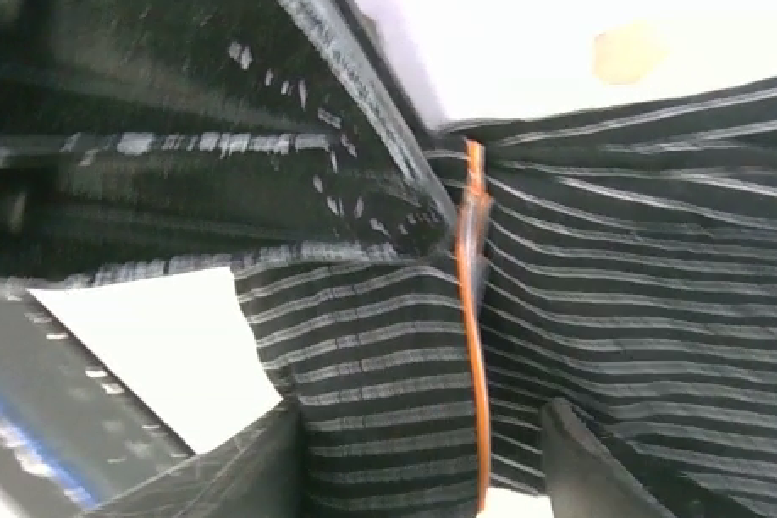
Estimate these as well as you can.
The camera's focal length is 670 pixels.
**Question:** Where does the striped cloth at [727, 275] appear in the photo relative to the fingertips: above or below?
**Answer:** In the photo, the striped cloth at [727, 275] is above the fingertips.

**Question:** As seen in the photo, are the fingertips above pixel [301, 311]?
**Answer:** No.

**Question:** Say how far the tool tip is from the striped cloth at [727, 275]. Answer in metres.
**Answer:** Something like 0.069 meters.

